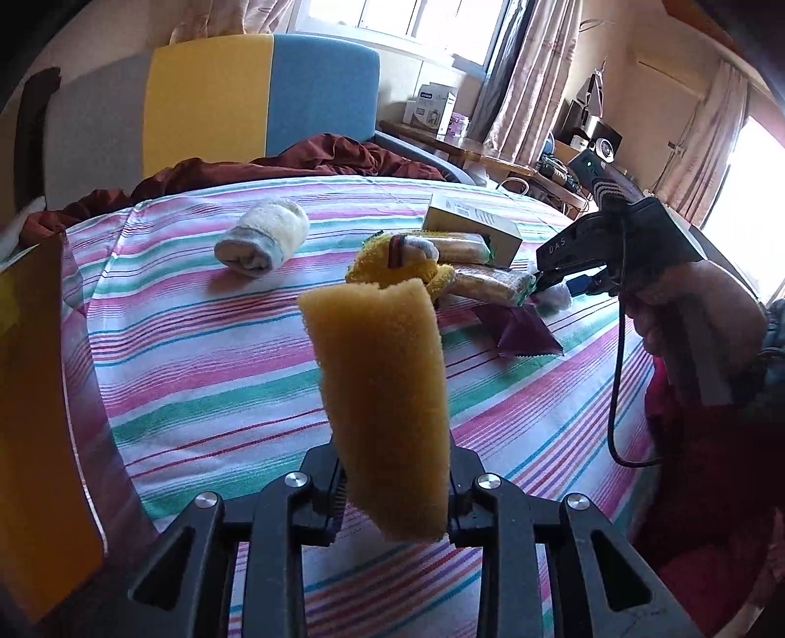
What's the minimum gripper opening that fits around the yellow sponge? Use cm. 2.9 cm.
